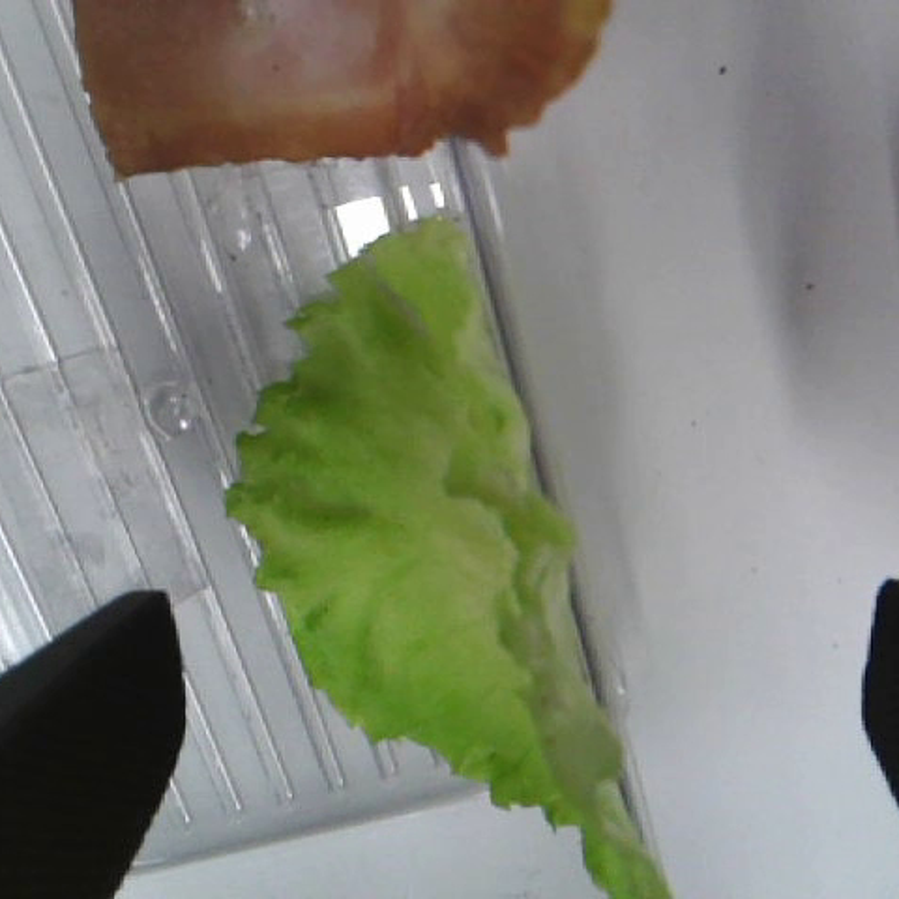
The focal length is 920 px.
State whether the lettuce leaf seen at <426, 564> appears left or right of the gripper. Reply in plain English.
Left, as far as I can tell.
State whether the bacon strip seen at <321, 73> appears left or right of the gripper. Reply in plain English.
Left, as far as I can tell.
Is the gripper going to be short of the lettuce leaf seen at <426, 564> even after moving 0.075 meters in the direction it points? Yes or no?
No
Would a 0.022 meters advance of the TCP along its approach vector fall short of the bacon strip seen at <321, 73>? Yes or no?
Yes
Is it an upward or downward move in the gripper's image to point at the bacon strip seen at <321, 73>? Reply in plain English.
That's a move up.
